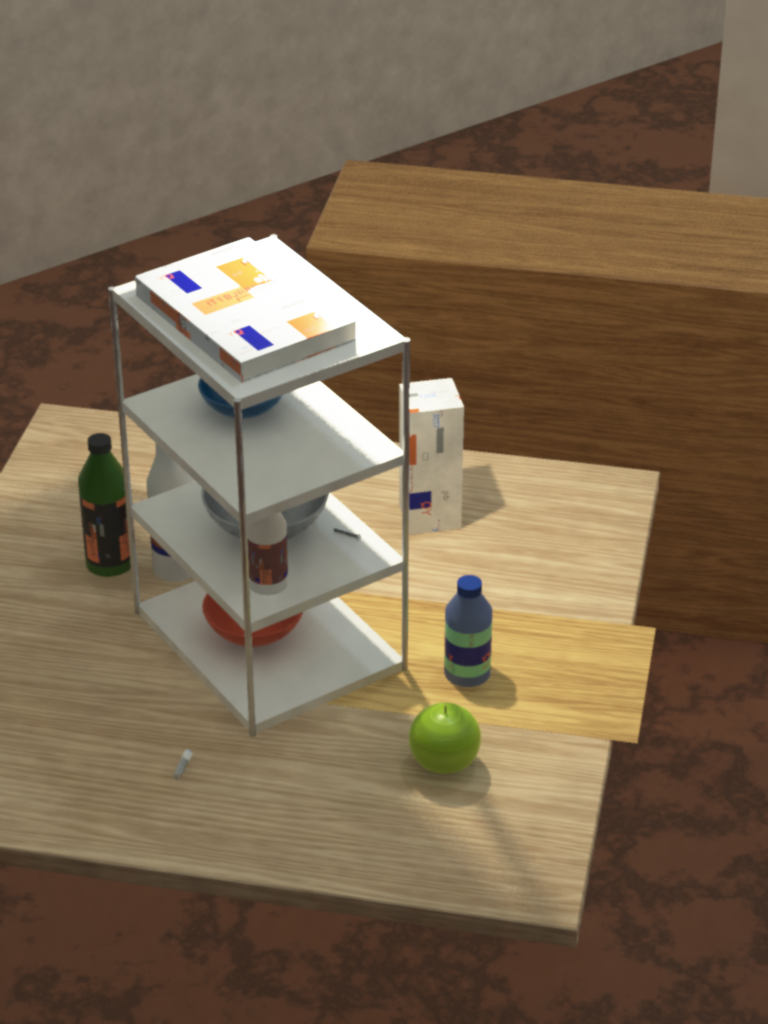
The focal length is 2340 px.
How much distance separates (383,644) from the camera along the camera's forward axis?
9.507 feet

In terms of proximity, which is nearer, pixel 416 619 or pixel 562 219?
pixel 416 619

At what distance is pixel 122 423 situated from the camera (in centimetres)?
279.8

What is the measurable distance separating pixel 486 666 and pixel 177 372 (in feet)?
7.65

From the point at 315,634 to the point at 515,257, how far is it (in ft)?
4.08

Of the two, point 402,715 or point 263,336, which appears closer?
point 263,336

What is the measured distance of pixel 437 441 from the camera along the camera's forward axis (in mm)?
3026

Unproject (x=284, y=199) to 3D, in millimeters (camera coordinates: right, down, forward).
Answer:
(-242, -760, 5685)

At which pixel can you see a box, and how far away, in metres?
[434,456], 3.039 metres

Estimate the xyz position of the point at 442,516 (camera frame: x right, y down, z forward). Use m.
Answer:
(0.078, 0.006, 3.099)

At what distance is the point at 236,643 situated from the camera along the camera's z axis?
2.87 m

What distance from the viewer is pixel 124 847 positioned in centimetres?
263.0

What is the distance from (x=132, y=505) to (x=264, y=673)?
263mm

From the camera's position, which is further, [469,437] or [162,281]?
[469,437]

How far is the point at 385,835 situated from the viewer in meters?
2.65

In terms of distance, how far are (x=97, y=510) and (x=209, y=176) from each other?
2.72m

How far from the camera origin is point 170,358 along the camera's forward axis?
5100 millimetres

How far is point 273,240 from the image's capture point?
9.130 feet
